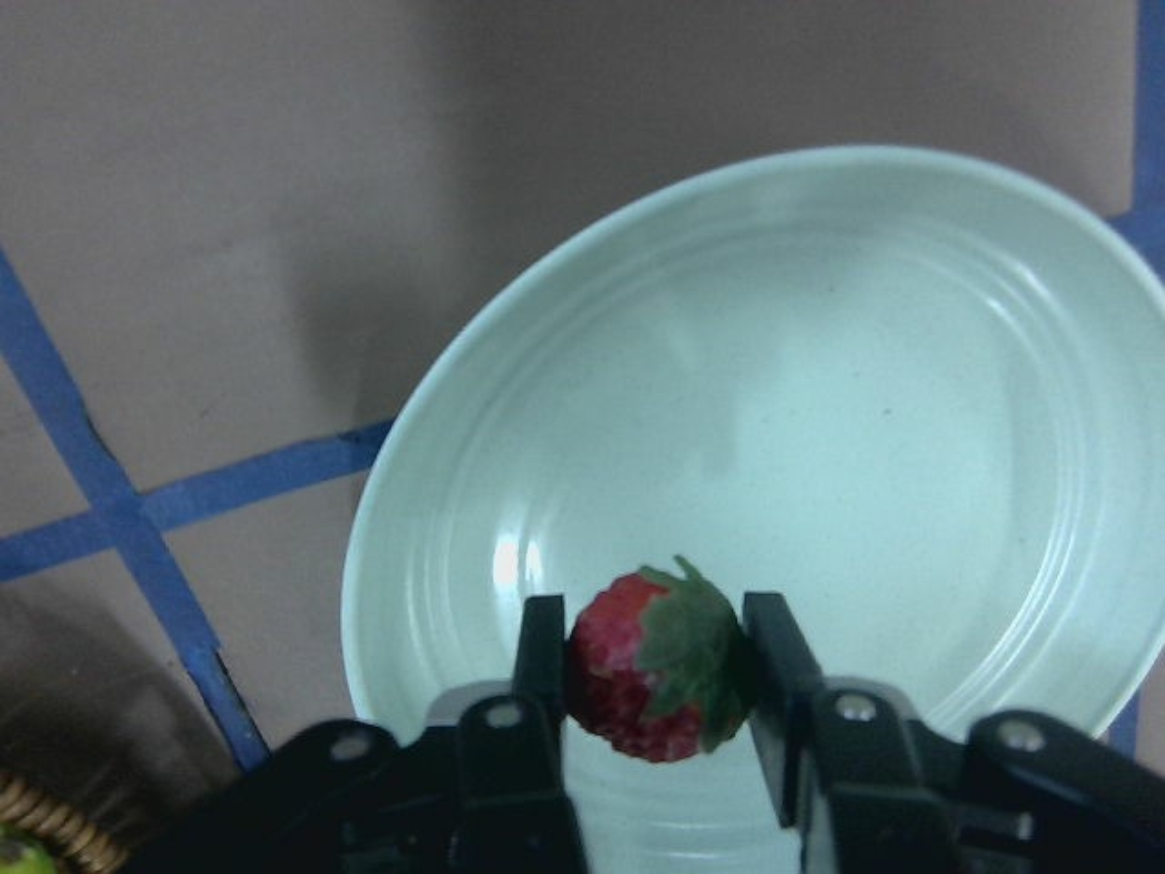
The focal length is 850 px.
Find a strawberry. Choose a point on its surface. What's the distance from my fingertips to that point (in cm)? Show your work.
Where the fingertips would meet: pixel (658, 641), depth ≈ 15.9 cm
Strawberry: pixel (661, 681), depth ≈ 13.4 cm
Ahead = object depth − fingertip depth = 13.4 − 15.9 = -2.5 cm
Right of the fingertips ≈ -0.1 cm
Down from the fingertips ≈ 0.0 cm
Straight-line distance = √(ahead² + right² + down²) = √((-2.5)² + (-0.1)² + 0.0²) = 2.5 cm
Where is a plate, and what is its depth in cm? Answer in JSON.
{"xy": [850, 377], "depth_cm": 18.9}
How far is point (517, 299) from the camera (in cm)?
15.0
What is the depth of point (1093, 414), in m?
0.194
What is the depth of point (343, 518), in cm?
18.9
